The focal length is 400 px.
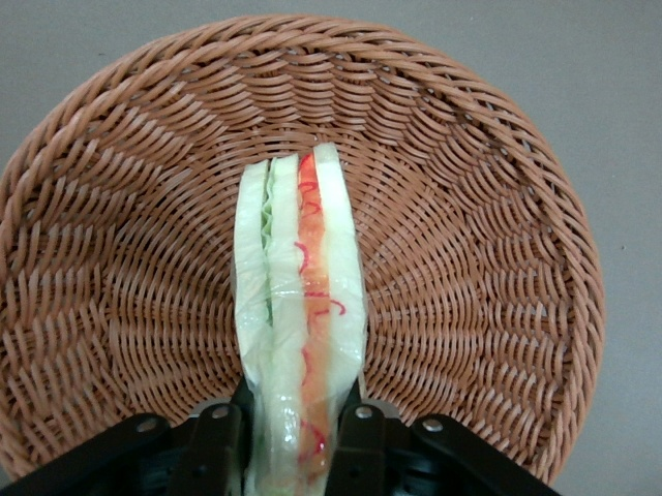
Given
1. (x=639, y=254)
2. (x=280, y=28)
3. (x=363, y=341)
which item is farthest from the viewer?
(x=639, y=254)

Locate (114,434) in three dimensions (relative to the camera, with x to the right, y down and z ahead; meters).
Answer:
(-0.058, 0.048, 0.106)

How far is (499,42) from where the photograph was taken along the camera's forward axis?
8.86 inches

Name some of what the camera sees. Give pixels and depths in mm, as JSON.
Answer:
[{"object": "sandwich", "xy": [301, 311], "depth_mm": 139}]

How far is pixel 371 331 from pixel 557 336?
0.094 meters

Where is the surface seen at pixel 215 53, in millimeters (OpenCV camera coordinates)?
(-48, -82, 162)

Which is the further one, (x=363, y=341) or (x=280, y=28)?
(x=280, y=28)

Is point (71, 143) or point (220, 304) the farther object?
point (220, 304)

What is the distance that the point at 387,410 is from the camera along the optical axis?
22.7 cm

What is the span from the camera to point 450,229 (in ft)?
0.731

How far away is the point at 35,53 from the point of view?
0.210 meters

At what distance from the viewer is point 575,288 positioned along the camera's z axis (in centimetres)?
18.6

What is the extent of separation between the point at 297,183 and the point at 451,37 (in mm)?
138

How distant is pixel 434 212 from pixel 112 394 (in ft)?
0.679

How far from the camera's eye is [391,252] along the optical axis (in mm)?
221

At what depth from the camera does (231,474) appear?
92 mm

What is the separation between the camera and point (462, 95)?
0.169 metres
